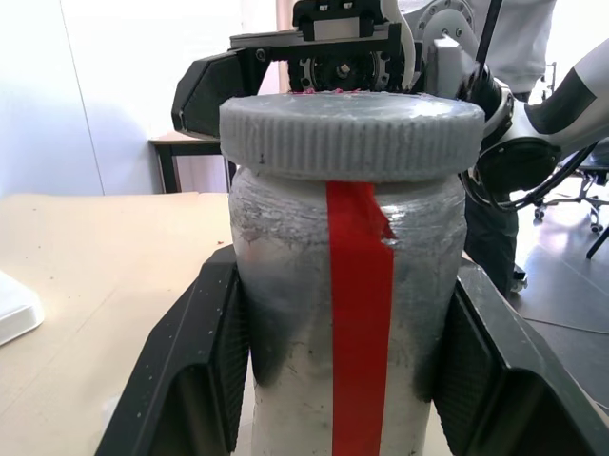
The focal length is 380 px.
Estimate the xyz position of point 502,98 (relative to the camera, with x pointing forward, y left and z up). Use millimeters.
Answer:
(280, -150, 100)

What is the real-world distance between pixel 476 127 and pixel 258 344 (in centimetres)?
5.7

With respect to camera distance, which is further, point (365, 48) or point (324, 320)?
point (365, 48)

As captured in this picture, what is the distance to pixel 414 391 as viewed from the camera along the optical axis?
73mm

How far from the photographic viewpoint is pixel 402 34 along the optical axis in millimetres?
152

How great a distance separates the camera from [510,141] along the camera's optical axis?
0.30 metres

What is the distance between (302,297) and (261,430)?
0.141ft

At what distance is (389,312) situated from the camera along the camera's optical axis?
6.3 centimetres

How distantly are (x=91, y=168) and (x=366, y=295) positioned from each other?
99.0cm

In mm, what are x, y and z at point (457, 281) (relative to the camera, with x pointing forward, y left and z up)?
(73, -30, -10)

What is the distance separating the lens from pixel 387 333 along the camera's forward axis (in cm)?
6.4

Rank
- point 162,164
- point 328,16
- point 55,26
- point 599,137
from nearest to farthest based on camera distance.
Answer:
point 328,16 < point 599,137 < point 55,26 < point 162,164

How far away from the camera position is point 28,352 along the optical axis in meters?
0.30

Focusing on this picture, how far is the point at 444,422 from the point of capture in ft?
0.24

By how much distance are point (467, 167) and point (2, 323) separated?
0.37 metres

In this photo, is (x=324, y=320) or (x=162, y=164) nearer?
(x=324, y=320)

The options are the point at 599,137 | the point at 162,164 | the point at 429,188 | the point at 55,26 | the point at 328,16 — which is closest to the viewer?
the point at 429,188

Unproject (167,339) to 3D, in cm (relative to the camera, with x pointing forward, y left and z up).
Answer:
(6.2, 2.3, -1.8)

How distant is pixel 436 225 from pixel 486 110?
26.4cm

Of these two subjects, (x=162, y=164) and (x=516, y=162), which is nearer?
(x=516, y=162)

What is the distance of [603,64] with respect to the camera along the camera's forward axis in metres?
0.27

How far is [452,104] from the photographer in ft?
0.22

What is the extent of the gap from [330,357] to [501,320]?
1.18 inches
